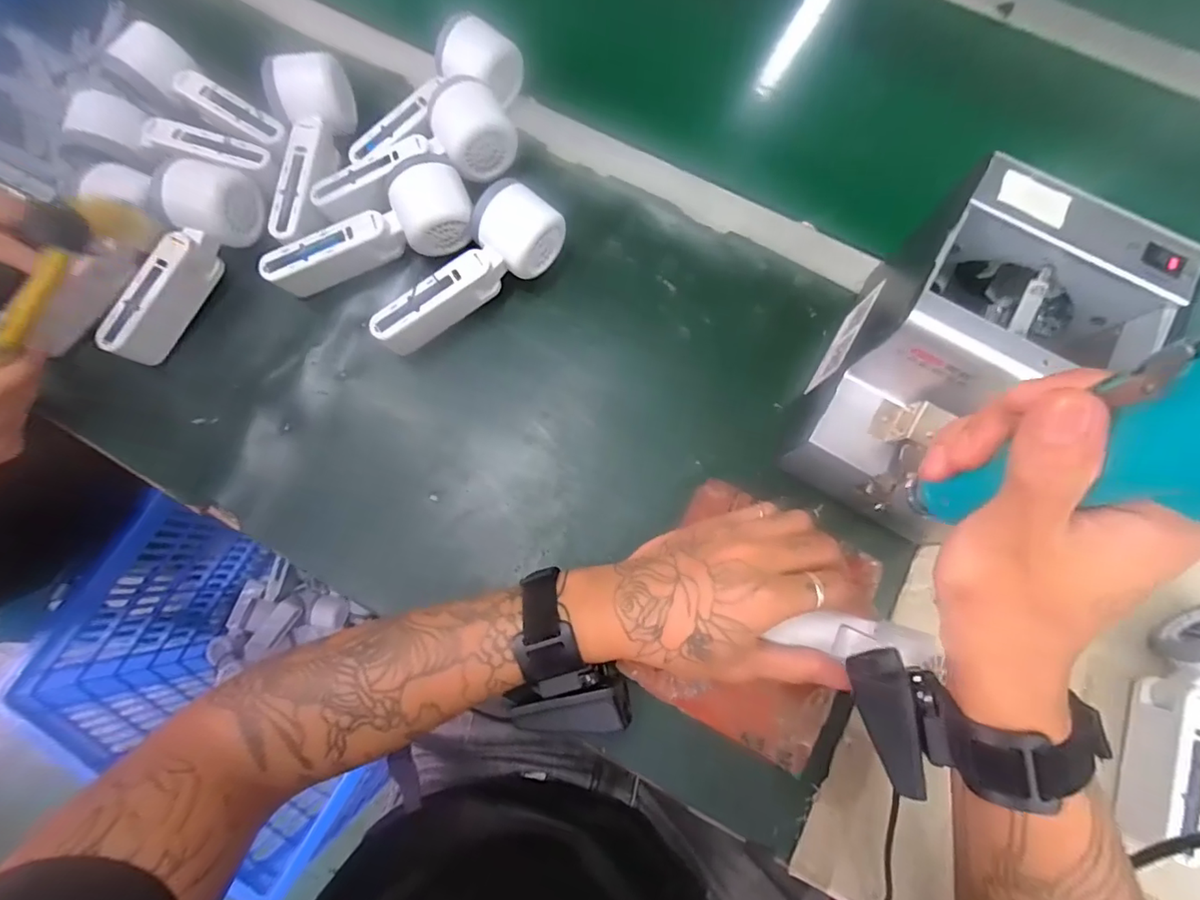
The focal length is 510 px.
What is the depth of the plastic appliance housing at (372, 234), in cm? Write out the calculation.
Opposite edges: (264, 280), (462, 182)
Real size parallel to the image plane ≈ 17.1 cm
Size in the image = √((462 − 264)² + (280 − 182)²) = 221 px
Distance from the camera = focal length × real size / size in the image = 510 × 17.1 / 221 = 39.5 cm
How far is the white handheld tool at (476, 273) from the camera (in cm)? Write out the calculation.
Opposite edges: (541, 198), (401, 355)
Real size parallel to the image plane ≈ 16.2 cm
Size in the image = √((541 − 401)² + (355 − 198)²) = 210 px
Distance from the camera = focal length × real size / size in the image = 510 × 16.2 / 210 = 39.3 cm
